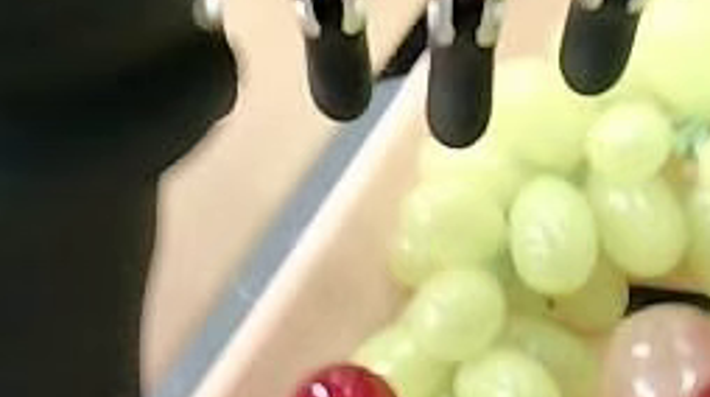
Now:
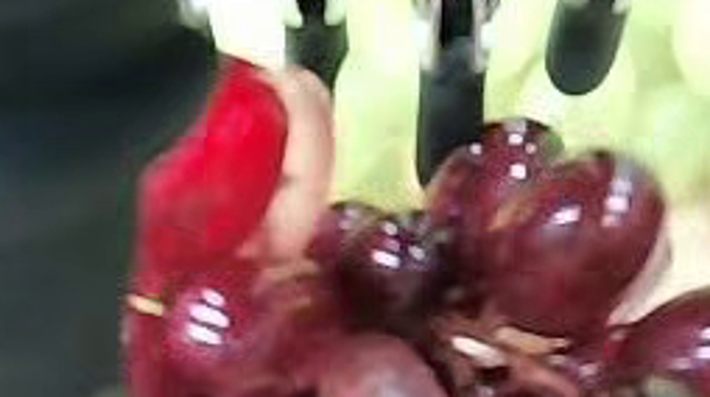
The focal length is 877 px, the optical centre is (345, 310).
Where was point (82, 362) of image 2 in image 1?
on the gripper
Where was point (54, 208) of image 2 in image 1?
on the gripper
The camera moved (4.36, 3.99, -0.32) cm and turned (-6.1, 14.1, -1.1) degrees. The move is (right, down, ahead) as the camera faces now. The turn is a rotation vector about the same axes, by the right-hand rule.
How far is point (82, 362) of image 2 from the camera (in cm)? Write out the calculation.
Same point in image 1: it moves with the camera, so can't triangulate
Depth by eye ≈ 7.2 cm
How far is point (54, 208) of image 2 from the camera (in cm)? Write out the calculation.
Same point in image 1: it moves with the camera, so can't triangulate
Depth by eye ≈ 6.1 cm
